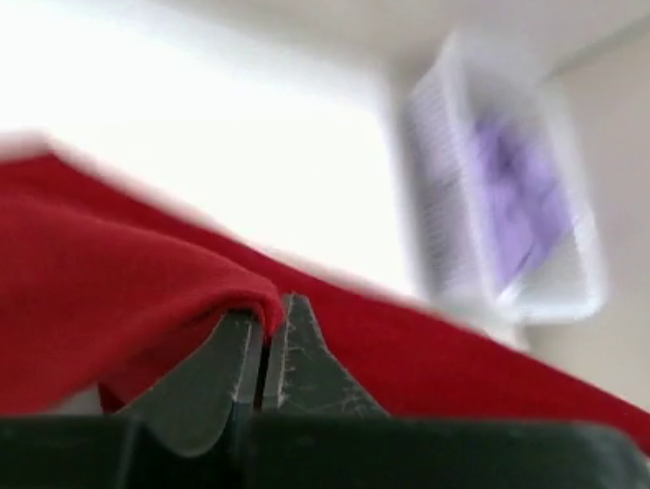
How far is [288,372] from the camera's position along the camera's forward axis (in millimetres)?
95

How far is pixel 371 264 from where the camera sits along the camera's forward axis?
2.436 ft

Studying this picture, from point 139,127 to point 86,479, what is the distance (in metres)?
0.575

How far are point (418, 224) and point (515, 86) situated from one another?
9.87 inches

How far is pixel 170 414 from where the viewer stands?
0.257ft

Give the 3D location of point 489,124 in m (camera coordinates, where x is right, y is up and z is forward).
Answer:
(0.229, 0.168, 0.908)

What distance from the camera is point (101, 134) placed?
54.7cm

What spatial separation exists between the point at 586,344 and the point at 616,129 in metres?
0.290

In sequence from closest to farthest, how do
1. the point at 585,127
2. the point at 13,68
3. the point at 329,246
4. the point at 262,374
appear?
the point at 262,374 < the point at 13,68 < the point at 329,246 < the point at 585,127

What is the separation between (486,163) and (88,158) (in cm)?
53.2

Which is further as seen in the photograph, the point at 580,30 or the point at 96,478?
the point at 580,30

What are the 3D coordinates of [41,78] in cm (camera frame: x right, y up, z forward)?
(-23.5, 13.8, 52.3)

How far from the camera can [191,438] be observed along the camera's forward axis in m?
0.068

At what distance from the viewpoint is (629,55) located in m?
0.850

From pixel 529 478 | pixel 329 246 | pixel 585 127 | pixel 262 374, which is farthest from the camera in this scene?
pixel 585 127

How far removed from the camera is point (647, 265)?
2.711 feet

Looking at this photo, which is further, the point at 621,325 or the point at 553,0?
the point at 621,325

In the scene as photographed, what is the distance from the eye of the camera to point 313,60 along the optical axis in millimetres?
766

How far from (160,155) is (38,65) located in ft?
0.414

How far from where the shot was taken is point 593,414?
0.348 metres

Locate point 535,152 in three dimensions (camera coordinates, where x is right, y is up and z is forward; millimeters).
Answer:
(295, 130, 917)

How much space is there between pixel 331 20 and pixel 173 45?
0.638ft

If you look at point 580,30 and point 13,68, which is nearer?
point 13,68
